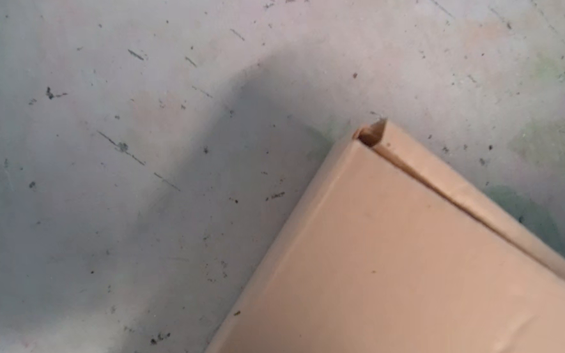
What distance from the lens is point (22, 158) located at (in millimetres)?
132

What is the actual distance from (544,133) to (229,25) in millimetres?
109

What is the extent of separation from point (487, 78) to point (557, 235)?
0.06 metres

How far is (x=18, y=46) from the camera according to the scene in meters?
0.13

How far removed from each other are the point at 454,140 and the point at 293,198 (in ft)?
0.18

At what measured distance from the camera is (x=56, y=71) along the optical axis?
0.13 m

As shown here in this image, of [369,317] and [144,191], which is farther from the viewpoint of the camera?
[144,191]

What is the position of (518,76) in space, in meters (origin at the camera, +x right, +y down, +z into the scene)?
(0.076, -0.029, 0.154)

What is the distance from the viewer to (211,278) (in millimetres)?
139

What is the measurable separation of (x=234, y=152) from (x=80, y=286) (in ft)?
0.22

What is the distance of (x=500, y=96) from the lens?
154mm

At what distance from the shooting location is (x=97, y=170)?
0.444 feet

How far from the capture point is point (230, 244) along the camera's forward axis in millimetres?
140

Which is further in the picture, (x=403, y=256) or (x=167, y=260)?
(x=167, y=260)

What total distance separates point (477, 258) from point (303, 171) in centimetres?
6.1

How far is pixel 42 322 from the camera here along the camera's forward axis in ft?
0.43

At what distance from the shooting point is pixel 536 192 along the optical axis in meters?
0.15

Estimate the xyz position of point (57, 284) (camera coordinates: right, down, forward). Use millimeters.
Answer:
(-75, 33, 133)

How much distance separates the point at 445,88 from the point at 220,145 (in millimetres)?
75

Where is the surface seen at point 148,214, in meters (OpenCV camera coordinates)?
(-0.044, 0.012, 0.137)
